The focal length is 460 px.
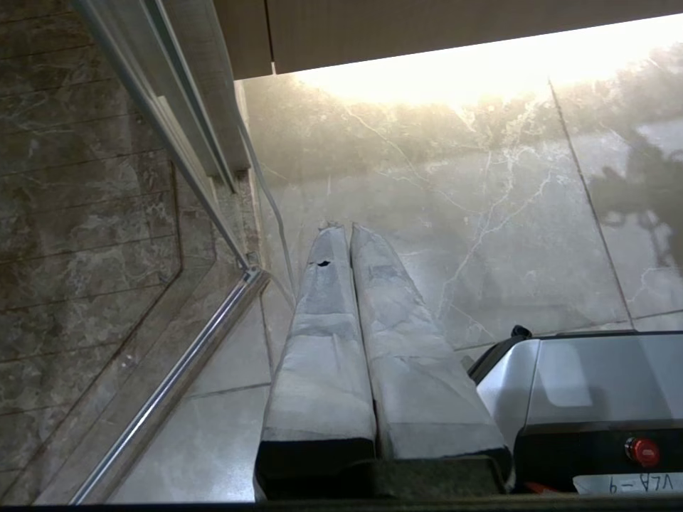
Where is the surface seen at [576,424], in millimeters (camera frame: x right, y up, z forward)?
(240, -174, 495)

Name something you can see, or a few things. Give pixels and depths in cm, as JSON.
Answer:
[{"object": "floor", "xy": [491, 199], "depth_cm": 81.6}]

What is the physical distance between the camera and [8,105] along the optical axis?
760mm

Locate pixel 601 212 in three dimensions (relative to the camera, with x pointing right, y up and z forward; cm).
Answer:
(43.7, 7.3, 82.6)

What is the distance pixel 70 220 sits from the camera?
0.712 meters

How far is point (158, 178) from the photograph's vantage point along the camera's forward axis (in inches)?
29.62

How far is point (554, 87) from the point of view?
2.910 feet

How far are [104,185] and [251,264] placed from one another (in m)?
0.282

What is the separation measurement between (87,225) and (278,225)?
304 mm

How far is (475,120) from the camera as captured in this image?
855mm

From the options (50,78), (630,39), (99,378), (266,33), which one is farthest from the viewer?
(630,39)

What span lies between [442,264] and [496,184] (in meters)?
0.177

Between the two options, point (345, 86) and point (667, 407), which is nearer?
point (667, 407)

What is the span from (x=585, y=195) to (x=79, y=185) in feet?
2.790

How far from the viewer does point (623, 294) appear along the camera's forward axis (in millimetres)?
789

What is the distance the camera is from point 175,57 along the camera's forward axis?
1.348 ft

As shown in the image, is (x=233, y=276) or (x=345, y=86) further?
(x=345, y=86)

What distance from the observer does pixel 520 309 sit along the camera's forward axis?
0.769 m
